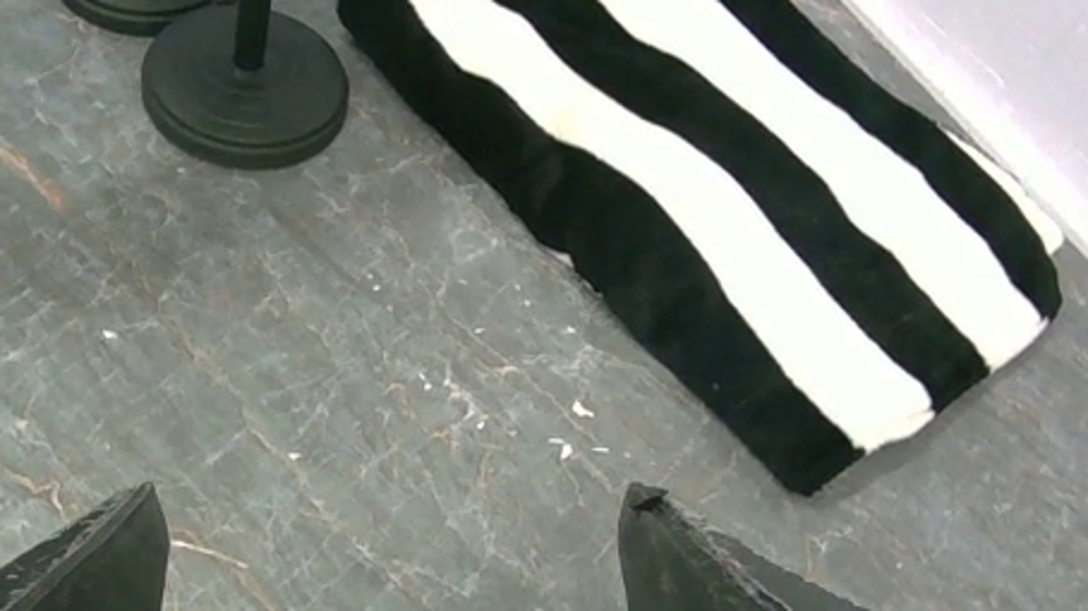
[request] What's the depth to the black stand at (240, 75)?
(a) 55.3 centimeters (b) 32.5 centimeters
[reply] a
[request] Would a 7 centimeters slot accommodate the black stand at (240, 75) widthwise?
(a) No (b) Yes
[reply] a
